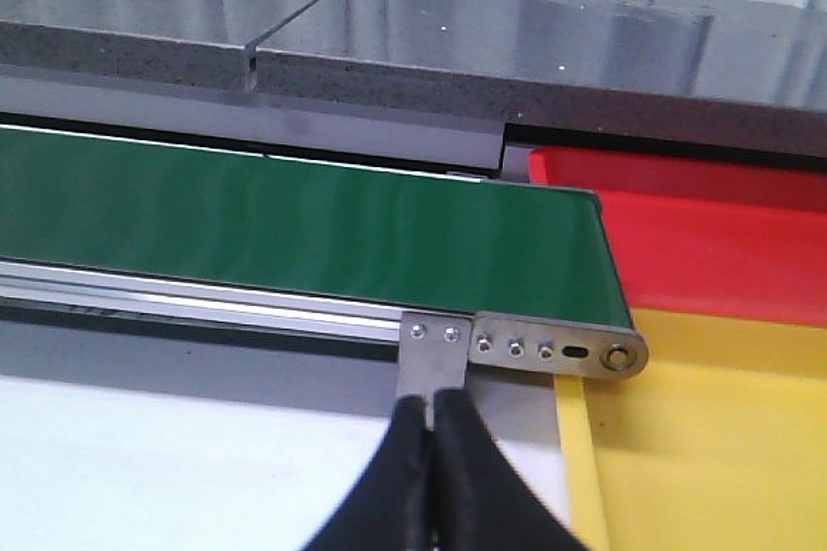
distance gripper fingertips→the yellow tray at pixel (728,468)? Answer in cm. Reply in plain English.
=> It's 28 cm.
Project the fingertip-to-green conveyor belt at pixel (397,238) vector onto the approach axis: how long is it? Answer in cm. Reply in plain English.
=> Around 26 cm forward.
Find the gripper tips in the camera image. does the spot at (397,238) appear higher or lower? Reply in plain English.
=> In the camera image, the spot at (397,238) appears higher than the gripper tips.
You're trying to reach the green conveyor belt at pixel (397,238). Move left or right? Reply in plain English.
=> Hmm, left.
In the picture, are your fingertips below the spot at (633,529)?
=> No.
